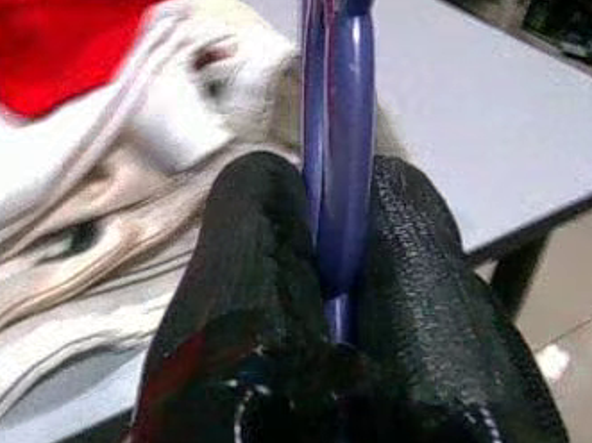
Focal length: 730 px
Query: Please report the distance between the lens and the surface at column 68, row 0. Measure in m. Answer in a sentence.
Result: The surface at column 68, row 0 lies at roughly 0.317 metres from the camera.
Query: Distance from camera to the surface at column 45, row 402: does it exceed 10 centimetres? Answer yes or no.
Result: yes
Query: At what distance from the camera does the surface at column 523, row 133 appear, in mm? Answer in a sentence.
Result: From the viewpoint of this photo, the surface at column 523, row 133 is 433 millimetres away.
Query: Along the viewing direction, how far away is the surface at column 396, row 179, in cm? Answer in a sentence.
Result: The depth of the surface at column 396, row 179 is 8.3 centimetres.
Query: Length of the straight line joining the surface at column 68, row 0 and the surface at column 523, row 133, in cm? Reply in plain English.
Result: Straight-line distance, the surface at column 68, row 0 to the surface at column 523, row 133: 26.9 centimetres.
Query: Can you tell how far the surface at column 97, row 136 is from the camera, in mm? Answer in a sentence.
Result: Looking through the camera, the surface at column 97, row 136 is about 278 millimetres away.
